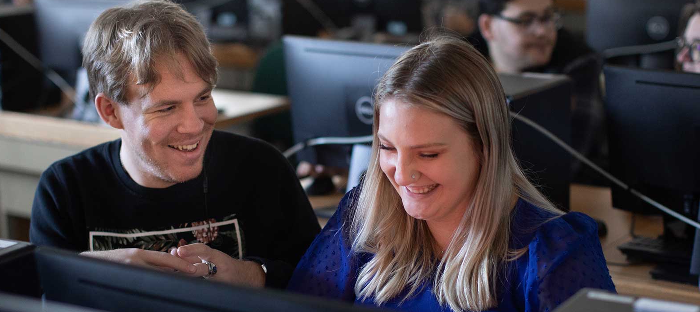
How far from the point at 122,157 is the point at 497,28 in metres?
1.61

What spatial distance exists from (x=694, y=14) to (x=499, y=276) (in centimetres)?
134

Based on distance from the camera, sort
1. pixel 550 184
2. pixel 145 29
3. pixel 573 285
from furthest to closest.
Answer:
1. pixel 550 184
2. pixel 145 29
3. pixel 573 285

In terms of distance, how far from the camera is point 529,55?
291 centimetres

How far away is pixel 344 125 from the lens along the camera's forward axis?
84.6 inches

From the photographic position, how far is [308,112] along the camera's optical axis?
221 centimetres

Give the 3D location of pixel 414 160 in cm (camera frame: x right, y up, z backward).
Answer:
(9, -1, -136)

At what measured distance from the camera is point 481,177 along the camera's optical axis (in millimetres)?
1367

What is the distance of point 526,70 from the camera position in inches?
115

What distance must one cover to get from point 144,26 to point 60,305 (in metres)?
0.72

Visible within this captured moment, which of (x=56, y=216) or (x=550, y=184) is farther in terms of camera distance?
(x=550, y=184)

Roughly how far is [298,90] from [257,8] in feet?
7.64

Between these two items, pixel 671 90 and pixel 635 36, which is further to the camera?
pixel 635 36

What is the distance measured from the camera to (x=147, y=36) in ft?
4.98

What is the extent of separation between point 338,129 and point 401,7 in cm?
201

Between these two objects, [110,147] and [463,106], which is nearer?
[463,106]

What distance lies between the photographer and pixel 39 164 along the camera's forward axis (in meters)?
2.86

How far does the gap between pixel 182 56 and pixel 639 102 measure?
879mm

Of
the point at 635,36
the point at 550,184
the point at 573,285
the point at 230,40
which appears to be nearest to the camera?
the point at 573,285

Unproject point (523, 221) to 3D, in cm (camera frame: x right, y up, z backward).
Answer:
(25, -9, -136)

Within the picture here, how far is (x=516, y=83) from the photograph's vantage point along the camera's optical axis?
6.26ft

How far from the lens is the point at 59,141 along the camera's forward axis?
2822 mm

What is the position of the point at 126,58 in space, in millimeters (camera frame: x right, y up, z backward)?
(-356, 156, -1525)
